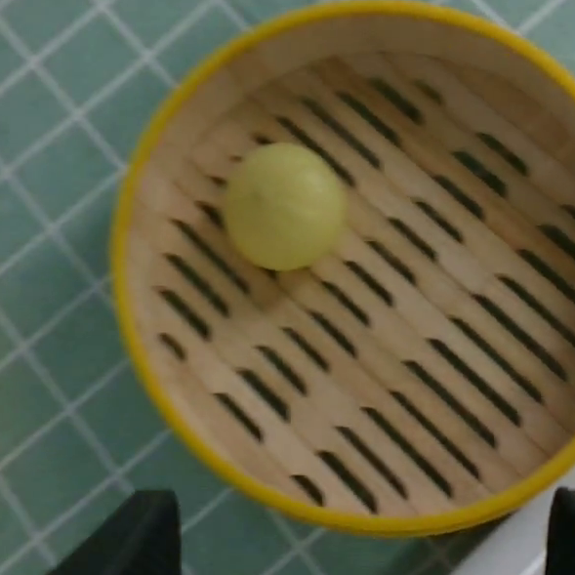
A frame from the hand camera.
Can the hand, opened 0.1 m, get around the yellow bun at <285, 205>? Reply YES or NO. -> YES
how far away is the yellow bun at <285, 205> from the camera in this shot
No need to be exact. Reply in plain English. -> Seen from the camera, the yellow bun at <285, 205> lies at a depth of 0.37 m.
